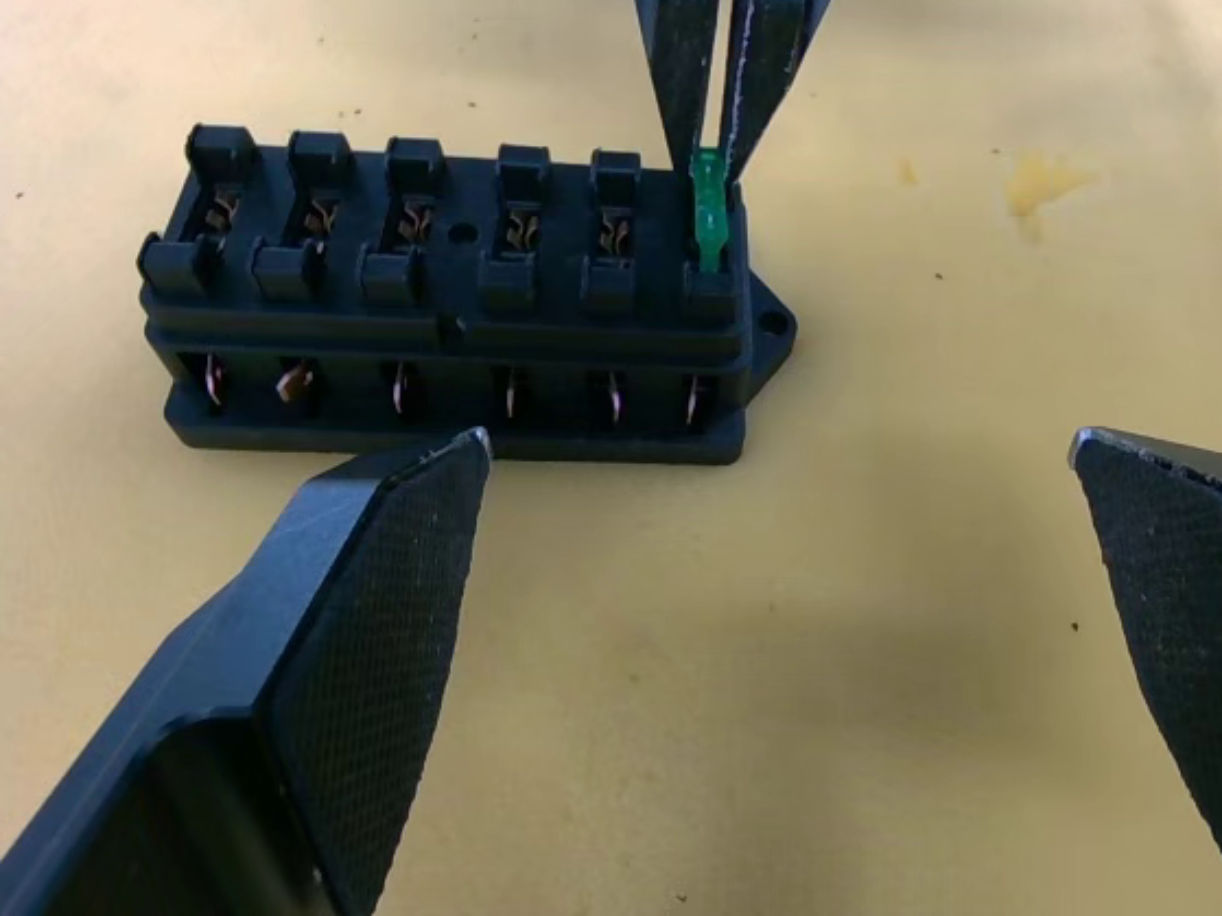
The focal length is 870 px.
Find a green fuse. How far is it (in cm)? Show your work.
Location: (707, 167)
Opposite edges: (707, 149), (713, 271)
Size in the image = sqrt((713 - 707)^2 + (271 - 149)^2) = 122 px
Actual size: about 1.8 cm
Distance from the camera = focal length * actual size / size in the image = 870 * 1.8 / 122 = 12.8 cm
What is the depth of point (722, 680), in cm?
12.6
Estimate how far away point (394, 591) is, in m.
0.08
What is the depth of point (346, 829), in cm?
6.6
